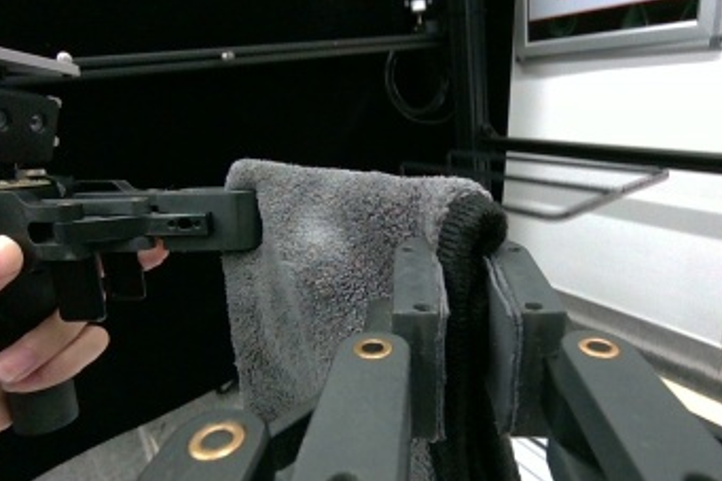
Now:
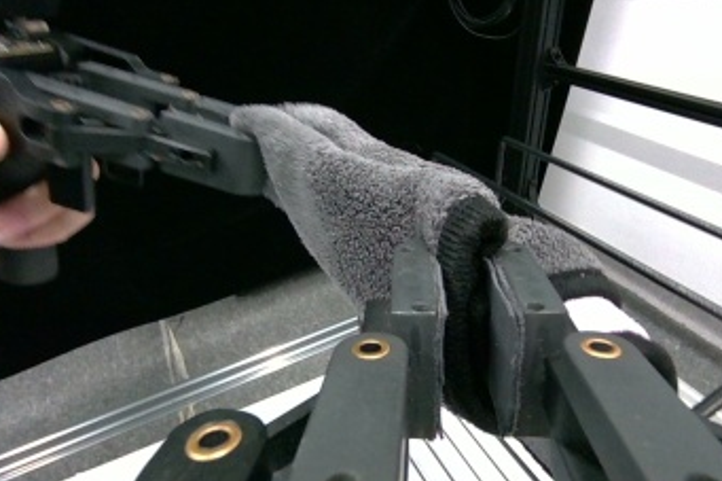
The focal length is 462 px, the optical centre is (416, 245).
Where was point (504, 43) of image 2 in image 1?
[443, 126]
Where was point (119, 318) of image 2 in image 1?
[98, 430]
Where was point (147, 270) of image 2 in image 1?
[128, 373]
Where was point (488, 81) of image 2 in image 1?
[434, 159]
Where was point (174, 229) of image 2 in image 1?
[155, 328]
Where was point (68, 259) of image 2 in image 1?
hidden
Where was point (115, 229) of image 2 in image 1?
hidden
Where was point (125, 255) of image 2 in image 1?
[106, 360]
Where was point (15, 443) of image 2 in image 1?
out of view
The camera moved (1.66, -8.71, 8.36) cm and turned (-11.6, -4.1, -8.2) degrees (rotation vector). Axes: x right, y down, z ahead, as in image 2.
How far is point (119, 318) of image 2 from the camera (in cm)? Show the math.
Match in image 1: (98, 430)
Lens distortion: small
With the camera's turn undone = (98, 430) rotated by (11.6, 4.1, 8.2) degrees = (143, 283)
Parallax in y = 283 - 318 = -35 px
Pixels from centre = 283 - 245 = 38 px
Depth = (focal length * move down - pixels from centre * move ahead) / parallax = (462 * (-8.71) - 38 * 8.36) / (-35) = (-4024.02 - 317.68) / (-35) = -4341.7 / (-35) = 124.0 cm
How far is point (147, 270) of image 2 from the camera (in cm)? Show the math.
Match in image 1: (128, 373)
Lens distortion: small
With the camera's turn undone = (128, 373) rotated by (11.6, 4.1, 8.2) degrees = (171, 237)
Parallax in y = 237 - 270 = -33 px
Pixels from centre = 237 - 245 = -8 px
Depth = (focal length * move down - pixels from centre * move ahead) / parallax = (462 * (-8.71) - (-8) * 8.36) / (-33) = (-4024.02 - (-66.88)) / (-33) = -3957.14 / (-33) = 119.9 cm
